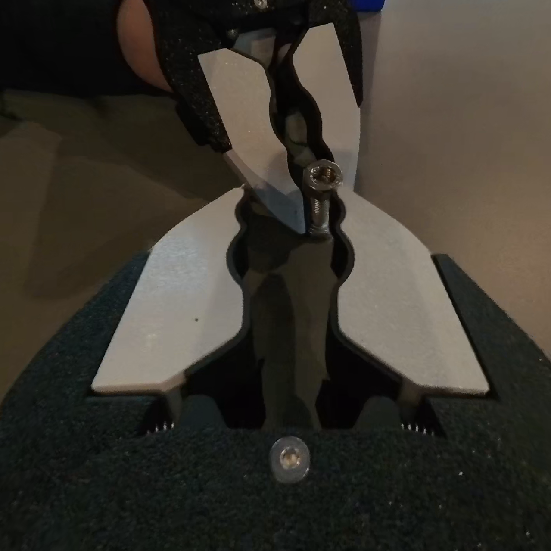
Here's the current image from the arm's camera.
the spot at pixel (222, 285) further from lens than the dark sleeve at (10, 9)
Yes or no? no
The table at (503, 165) closer than 0.075 m to the lens? Yes or no? no
Guess how far the spot at pixel (47, 57) is from the lens. Its depth is about 0.210 m.
Estimate the depth separation of the spot at pixel (17, 79) relative to the spot at pixel (476, 135). About 0.034 m further away.
Say how far the spot at pixel (17, 79) is from the spot at pixel (349, 66). Straight line: 0.234 m.
